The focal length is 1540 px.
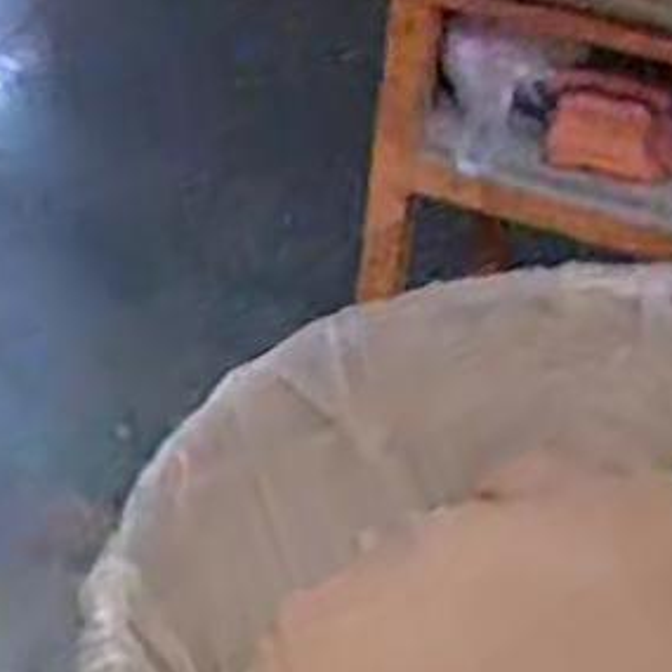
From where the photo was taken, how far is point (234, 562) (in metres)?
0.960

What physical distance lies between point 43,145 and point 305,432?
1.988 meters

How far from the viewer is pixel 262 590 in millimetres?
986

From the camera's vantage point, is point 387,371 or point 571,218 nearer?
point 387,371

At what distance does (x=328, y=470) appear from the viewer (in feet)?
3.452

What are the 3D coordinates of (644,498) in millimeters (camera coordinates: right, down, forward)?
(229, 120, 1146)

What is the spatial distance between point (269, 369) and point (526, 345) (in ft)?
0.804

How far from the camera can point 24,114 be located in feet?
9.527

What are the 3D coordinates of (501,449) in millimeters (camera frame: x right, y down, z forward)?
(125, 86, 1173)

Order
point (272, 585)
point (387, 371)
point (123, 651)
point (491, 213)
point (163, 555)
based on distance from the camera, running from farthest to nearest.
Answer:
point (491, 213)
point (387, 371)
point (272, 585)
point (163, 555)
point (123, 651)

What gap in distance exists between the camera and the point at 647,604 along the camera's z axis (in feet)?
3.829

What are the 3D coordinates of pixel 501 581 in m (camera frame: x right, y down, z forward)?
(0.128, 0.190, 1.200)

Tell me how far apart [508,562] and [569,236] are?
10.95 inches

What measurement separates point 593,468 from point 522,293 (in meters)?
0.146

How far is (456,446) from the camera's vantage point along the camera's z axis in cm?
116.3

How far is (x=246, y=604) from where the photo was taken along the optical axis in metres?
0.966

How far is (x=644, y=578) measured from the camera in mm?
1162

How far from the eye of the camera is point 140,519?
0.877 m

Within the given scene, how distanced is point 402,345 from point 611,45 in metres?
0.313

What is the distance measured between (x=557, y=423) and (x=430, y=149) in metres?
0.279

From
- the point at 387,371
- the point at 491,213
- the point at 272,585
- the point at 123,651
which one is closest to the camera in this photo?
the point at 123,651

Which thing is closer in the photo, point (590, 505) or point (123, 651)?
point (123, 651)

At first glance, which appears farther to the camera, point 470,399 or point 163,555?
point 470,399
